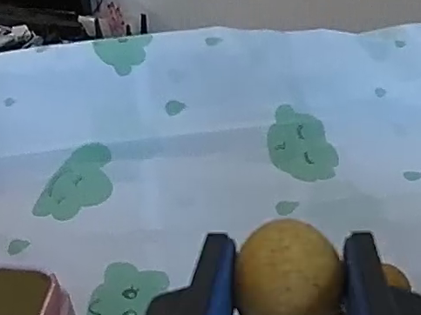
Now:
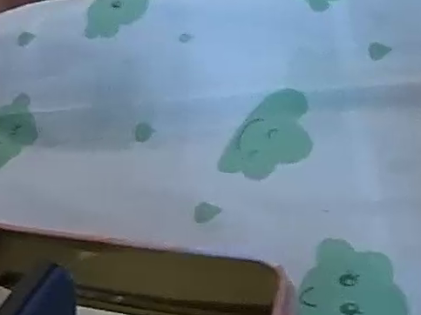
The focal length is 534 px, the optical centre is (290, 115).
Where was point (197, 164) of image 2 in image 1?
[15, 210]
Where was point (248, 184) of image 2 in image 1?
[56, 223]
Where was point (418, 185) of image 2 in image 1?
[201, 217]
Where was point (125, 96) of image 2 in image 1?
out of view
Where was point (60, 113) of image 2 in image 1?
out of view
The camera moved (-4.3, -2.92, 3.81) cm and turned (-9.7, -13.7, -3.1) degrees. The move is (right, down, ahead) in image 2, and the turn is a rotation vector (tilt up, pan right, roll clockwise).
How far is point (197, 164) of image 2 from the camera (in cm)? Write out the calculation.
Same point in image 1: (15, 210)
Lens distortion: too large to triangulate
Estimated depth ≈ 28.5 cm
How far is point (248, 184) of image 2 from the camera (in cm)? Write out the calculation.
Same point in image 1: (56, 223)
Lens distortion: too large to triangulate
Estimated depth ≈ 26.8 cm
